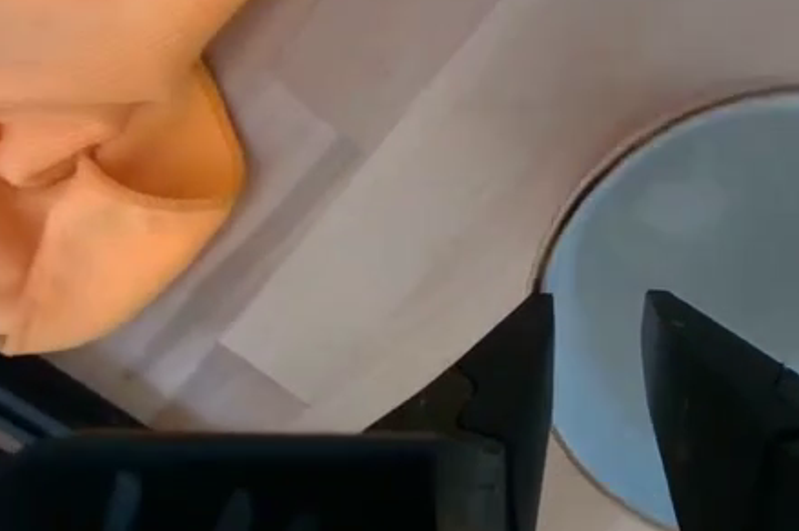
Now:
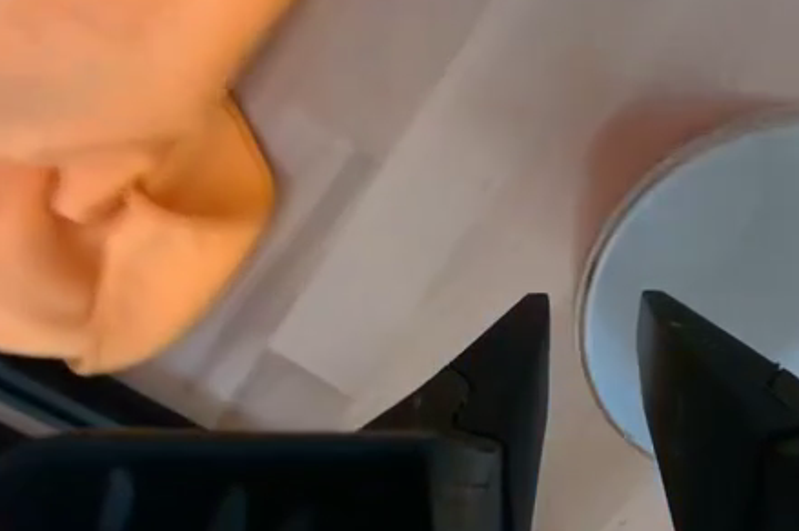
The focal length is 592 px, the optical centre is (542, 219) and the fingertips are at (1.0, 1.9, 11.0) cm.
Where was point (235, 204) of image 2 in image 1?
[199, 183]
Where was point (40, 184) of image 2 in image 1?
out of view
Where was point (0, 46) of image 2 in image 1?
out of view
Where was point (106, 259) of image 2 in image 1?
[46, 230]
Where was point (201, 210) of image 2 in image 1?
[160, 186]
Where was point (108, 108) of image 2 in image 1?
[61, 61]
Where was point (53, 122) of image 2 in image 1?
[1, 73]
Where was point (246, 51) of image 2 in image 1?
[227, 16]
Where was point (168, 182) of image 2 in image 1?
[125, 152]
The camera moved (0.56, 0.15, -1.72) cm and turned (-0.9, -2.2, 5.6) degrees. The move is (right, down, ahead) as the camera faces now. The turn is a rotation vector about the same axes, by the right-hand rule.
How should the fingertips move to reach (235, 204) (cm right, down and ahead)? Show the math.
Match in image 1: (199, 183)
Lens distortion: small
Without the rotation = (199, 183) rotated by (0.9, 2.2, -5.6) degrees = (226, 206)
Parallax in x = 226 - 235 = -9 px, too small to triangulate
Depth ≈ 23.3 cm
Right of the camera = (x - centre x) * depth / focal length = (235 - 542) * 23.3 / 592 = -12.1 cm
Down from the camera = (y - centre y) * depth / focal length = (204 - 219) * 23.3 / 592 = -0.6 cm
Offset = (right, down, depth) - fingertips = (-12.1, -0.6, 23.3) - (1.0, 1.9, 11.0) = (-13.1, -2.5, 12.3) cm
Between the fingers? no
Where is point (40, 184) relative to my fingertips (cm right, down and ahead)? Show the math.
Match in image 1: out of view, so can't triangulate
Depth ≈ 22.9 cm
Right of the camera ≈ -19.7 cm
Down from the camera ≈ -1.4 cm
Offset = (right, down, depth) - fingertips = (-19.7, -1.4, 22.9) - (1.0, 1.9, 11.0) = (-20.7, -3.3, 11.9) cm
Between the fingers? no
